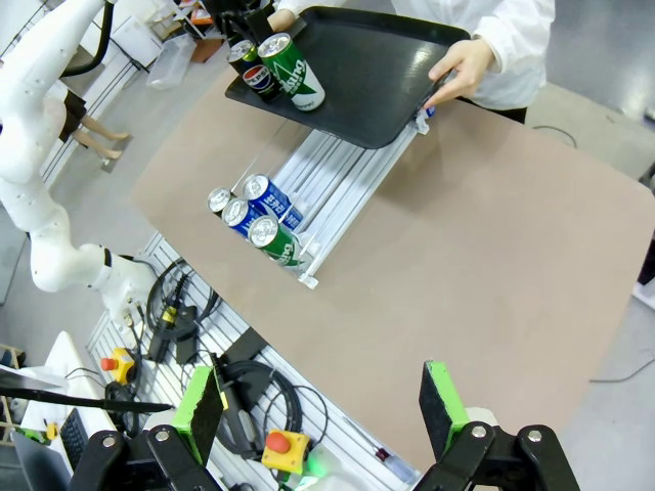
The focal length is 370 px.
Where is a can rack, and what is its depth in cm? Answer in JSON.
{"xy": [331, 176], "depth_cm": 71.6}
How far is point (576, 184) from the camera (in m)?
0.528
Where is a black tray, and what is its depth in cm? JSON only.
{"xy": [372, 60], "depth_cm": 56.2}
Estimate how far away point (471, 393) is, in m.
0.490
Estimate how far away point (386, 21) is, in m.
0.564
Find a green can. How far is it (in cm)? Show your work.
Location: (269, 235)
Edges: (268, 254), (288, 229)
Apparent size = √((288 - 268)² + (254 - 229)²) = 32 px
True size ≈ 4.8 cm
Depth = focal length × true size / apparent size = 370 × 4.8 / 32 = 55.5 cm
